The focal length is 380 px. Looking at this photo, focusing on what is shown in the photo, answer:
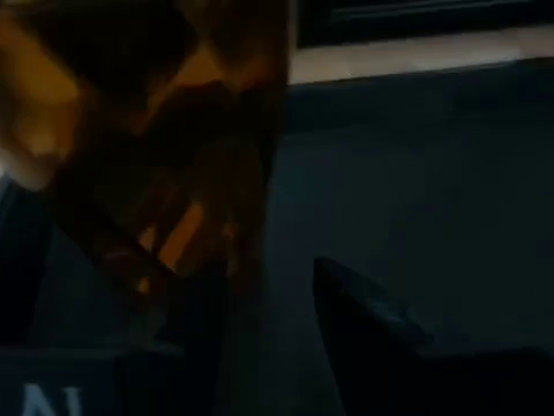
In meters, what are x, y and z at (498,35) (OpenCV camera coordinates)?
(0.165, -0.129, 0.295)

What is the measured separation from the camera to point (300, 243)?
15.6cm

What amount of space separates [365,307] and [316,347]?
59mm

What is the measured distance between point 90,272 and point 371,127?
0.158m

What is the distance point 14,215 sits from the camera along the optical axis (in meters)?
0.147

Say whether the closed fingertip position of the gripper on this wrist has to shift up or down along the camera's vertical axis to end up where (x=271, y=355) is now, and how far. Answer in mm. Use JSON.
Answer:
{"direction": "down", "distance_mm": 29}

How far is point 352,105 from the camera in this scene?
214mm

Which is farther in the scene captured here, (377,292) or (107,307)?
(107,307)

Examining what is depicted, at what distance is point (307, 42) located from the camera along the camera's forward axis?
0.908 feet

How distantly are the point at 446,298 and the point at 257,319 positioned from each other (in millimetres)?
69

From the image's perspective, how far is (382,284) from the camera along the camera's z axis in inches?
5.68

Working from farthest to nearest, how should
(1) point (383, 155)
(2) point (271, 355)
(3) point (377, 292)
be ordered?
(1) point (383, 155) → (2) point (271, 355) → (3) point (377, 292)

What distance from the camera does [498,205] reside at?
0.571ft

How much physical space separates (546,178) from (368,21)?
0.545ft

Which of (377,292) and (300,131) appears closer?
(377,292)

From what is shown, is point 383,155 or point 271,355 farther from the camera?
point 383,155

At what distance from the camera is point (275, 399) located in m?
0.116

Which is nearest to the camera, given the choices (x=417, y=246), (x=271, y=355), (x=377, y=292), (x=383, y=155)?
(x=377, y=292)

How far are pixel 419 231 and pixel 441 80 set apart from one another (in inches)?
4.07

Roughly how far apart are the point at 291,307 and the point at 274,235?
34 millimetres

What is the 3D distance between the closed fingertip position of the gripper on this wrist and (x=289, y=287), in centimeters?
3.4

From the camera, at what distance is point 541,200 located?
0.177 m

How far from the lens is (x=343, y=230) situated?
0.161m

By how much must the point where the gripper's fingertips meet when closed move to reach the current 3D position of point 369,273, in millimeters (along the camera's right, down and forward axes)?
(35, 5, 38)

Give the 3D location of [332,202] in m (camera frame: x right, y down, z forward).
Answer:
(0.025, -0.002, 0.172)

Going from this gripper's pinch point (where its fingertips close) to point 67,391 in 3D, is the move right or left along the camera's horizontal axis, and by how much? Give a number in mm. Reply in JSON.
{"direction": "left", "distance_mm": 19}

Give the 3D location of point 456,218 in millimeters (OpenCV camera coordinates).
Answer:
(77, 5, 168)
